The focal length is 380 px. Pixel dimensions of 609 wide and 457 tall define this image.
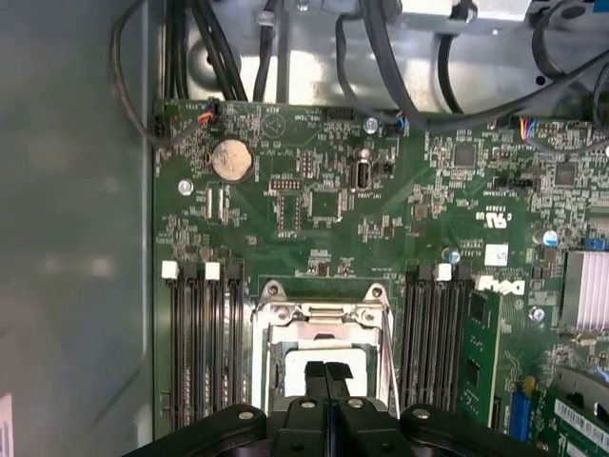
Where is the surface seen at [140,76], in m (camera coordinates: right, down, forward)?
(-0.077, -0.074, 0.177)

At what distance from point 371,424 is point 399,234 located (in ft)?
0.400

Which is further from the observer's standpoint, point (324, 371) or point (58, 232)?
point (324, 371)

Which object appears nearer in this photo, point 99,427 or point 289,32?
point 99,427

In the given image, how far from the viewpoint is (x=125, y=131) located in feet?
0.533

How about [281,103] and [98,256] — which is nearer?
[98,256]

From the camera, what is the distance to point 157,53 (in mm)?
198

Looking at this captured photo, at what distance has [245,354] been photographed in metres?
0.204

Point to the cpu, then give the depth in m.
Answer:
[296,360], 0.198 m

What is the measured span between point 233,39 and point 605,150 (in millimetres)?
215

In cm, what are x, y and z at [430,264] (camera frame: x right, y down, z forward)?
(6.8, 1.6, 20.0)

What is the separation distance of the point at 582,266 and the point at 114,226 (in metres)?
0.234

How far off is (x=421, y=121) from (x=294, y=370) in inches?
5.49

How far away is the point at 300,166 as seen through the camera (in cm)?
19.8

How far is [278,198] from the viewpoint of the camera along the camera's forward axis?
0.199 meters

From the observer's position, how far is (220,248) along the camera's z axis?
0.199m

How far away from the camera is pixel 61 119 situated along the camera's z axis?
0.114 metres

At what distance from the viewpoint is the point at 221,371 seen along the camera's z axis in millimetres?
203
